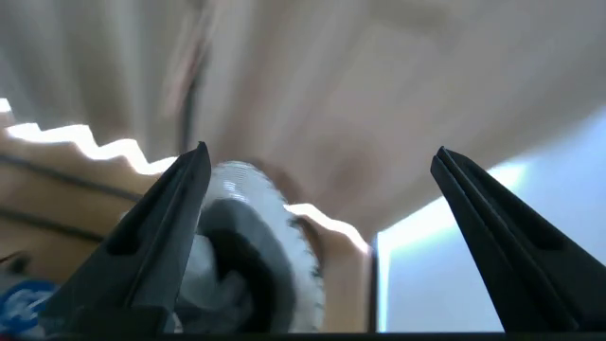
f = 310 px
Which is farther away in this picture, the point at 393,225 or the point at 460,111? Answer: The point at 393,225
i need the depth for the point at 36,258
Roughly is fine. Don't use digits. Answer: Eight hundred sixty-six millimetres
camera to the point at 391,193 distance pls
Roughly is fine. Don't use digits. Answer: One thousand one hundred fifty-eight millimetres
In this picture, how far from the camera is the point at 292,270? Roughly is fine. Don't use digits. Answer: Seven hundred fifty-one millimetres
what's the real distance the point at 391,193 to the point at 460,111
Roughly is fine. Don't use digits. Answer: Four hundred fifty millimetres
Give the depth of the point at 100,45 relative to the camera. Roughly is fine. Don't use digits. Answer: Seven hundred five millimetres
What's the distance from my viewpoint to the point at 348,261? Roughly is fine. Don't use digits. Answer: One thousand two hundred eighty-three millimetres
